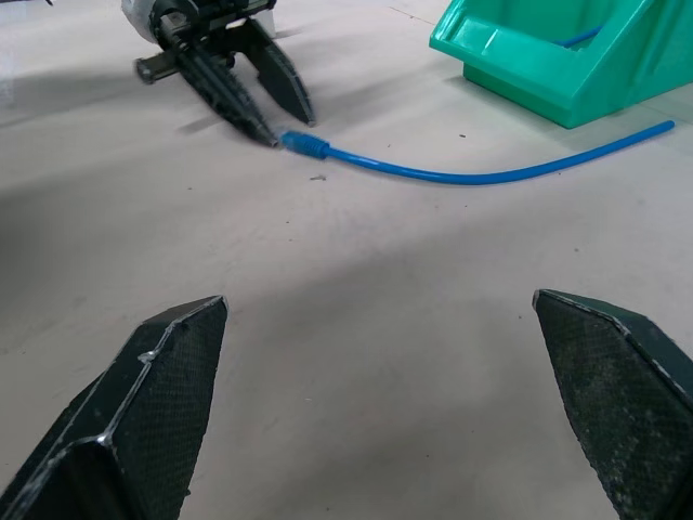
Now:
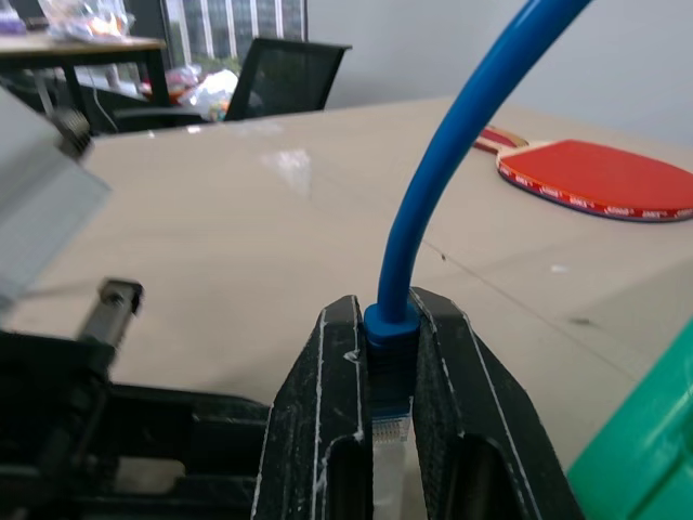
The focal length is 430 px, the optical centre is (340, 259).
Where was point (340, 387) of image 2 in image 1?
on the gripper
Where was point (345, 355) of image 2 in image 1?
on the gripper
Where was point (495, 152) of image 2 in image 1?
out of view
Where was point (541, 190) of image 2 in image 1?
out of view
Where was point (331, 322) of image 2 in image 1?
on the gripper
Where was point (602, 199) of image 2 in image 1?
out of view
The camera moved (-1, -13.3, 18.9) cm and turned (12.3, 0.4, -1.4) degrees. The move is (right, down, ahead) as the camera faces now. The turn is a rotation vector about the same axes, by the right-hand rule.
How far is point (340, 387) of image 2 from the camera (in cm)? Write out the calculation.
Match in image 1: it moves with the camera, so can't triangulate
Depth by eye ≈ 6.4 cm
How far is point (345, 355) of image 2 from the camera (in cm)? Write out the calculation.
Match in image 1: it moves with the camera, so can't triangulate
Depth by eye ≈ 7.0 cm
